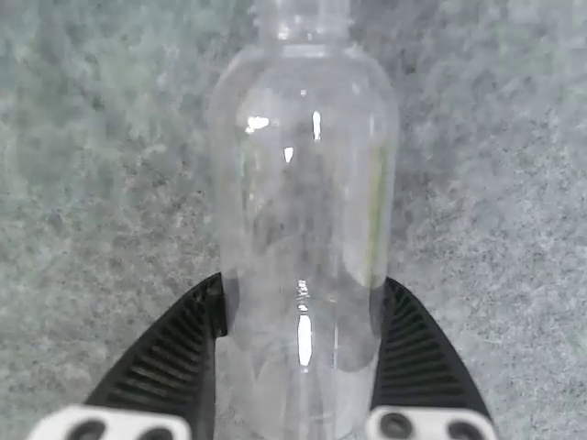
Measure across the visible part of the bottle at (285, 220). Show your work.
True size ≈ 5.8 cm
Edge pixels: (215, 220), (390, 220)
Apparent size = 390 − 215 = 175 px
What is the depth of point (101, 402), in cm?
7.6
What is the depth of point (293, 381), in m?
0.136
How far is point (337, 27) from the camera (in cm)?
12.6
